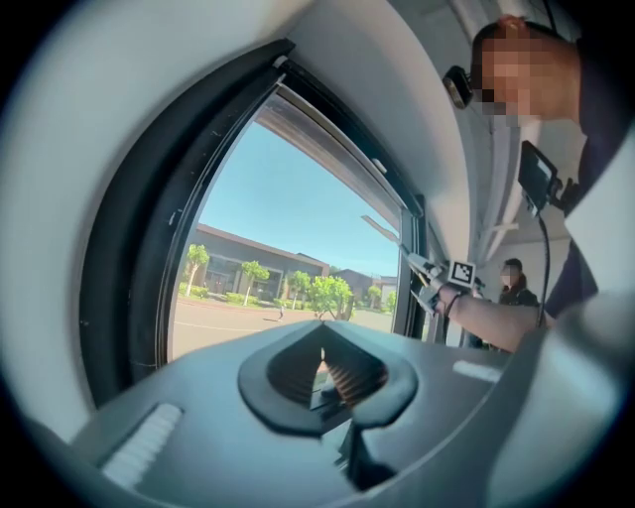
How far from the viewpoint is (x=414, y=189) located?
0.68 metres

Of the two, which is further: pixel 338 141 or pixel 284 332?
pixel 338 141

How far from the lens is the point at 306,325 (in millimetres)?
94

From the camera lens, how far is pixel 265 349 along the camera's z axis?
6.4 centimetres

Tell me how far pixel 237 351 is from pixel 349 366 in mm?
63

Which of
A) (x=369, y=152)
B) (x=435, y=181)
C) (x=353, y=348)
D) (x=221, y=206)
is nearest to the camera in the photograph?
(x=353, y=348)

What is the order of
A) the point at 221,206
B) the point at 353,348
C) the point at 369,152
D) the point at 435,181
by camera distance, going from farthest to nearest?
1. the point at 435,181
2. the point at 369,152
3. the point at 221,206
4. the point at 353,348

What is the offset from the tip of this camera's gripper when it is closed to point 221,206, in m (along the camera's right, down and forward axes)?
(-0.208, -0.143, 0.159)

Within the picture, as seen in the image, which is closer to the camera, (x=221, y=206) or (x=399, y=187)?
(x=221, y=206)

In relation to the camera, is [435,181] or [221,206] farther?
[435,181]

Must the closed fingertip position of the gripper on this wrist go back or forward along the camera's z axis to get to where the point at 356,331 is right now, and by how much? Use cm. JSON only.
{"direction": "back", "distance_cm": 2.4}

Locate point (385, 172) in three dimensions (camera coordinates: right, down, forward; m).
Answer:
(0.224, -0.269, 0.455)

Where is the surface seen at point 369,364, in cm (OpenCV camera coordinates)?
(2.5, 5.7, 6.3)

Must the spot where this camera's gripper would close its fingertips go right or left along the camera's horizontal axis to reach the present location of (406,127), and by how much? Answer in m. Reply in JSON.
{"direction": "right", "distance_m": 0.293}

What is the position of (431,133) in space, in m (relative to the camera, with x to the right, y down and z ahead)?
(0.394, -0.416, 0.376)

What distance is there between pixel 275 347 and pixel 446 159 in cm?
78.6

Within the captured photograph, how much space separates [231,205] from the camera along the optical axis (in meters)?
0.28

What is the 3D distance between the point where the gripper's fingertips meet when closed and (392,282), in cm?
63.5

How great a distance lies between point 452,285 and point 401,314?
367 mm

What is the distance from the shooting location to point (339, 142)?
17.27 inches

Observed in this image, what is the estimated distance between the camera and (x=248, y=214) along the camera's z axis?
300 mm

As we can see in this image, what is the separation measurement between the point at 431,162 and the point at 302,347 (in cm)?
76.5

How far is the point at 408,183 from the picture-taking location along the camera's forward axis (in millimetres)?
650

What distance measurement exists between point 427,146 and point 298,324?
0.70m

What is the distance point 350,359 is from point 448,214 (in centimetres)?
111.3

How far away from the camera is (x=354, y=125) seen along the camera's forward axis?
1.068 feet

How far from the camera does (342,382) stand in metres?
0.08
